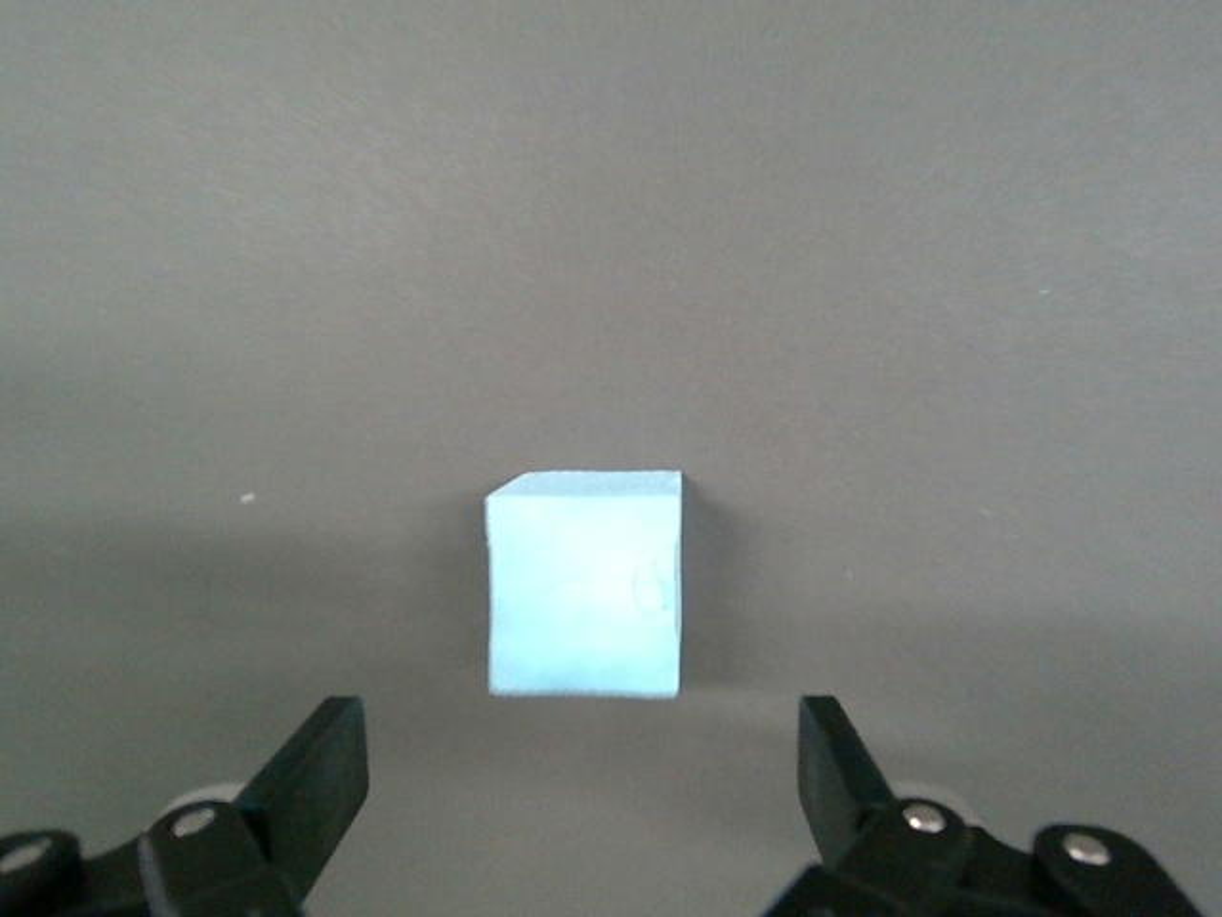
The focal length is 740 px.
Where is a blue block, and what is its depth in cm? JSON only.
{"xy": [585, 585], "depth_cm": 21.7}
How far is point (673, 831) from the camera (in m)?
0.285
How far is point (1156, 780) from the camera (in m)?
0.271
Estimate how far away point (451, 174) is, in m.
0.265
